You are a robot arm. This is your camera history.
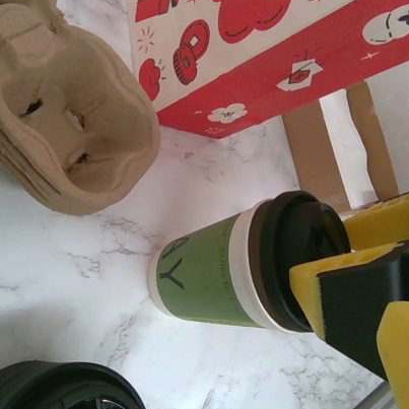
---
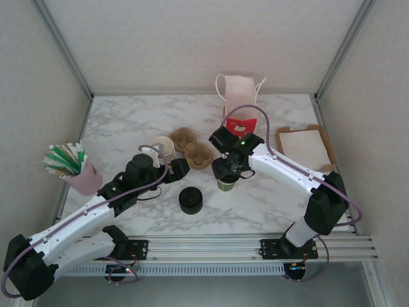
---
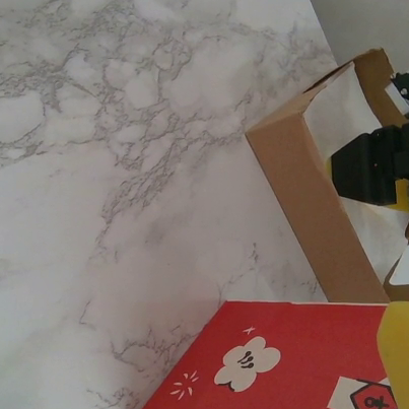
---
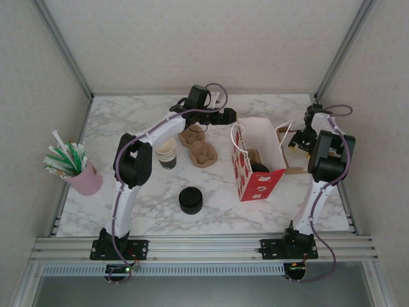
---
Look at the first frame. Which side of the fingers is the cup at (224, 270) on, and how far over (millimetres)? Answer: 26 millimeters to the right
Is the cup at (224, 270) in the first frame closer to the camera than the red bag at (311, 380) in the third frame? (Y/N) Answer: N
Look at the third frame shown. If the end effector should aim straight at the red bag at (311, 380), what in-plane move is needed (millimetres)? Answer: 59 millimeters to the right and 90 millimeters down
